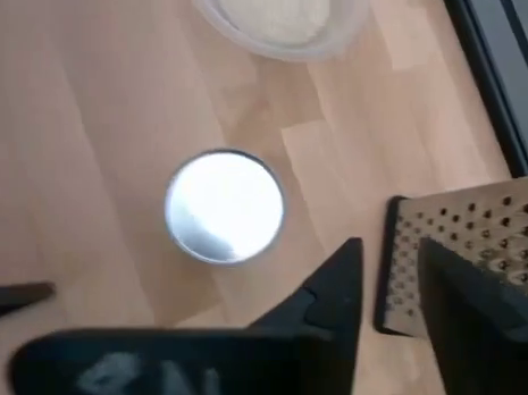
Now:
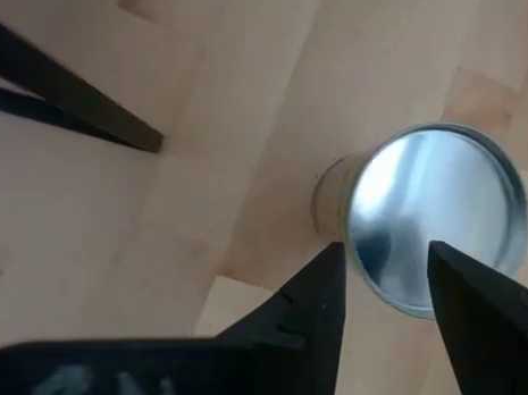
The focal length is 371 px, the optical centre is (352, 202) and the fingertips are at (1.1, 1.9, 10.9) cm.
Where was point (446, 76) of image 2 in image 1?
[205, 101]
